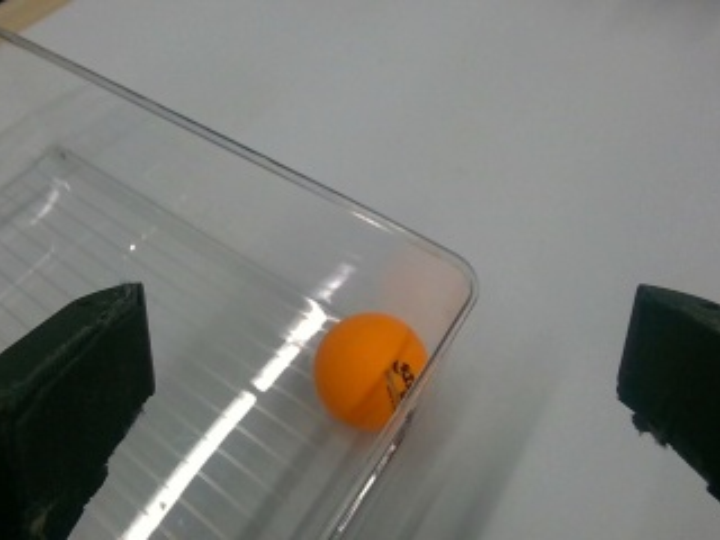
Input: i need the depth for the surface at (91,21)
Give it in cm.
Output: 35.3 cm
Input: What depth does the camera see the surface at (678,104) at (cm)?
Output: 28.2 cm
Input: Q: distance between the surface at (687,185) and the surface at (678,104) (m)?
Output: 0.061 m
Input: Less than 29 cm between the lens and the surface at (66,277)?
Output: yes
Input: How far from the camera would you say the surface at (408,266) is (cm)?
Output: 15.2 cm
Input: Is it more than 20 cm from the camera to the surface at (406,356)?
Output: no
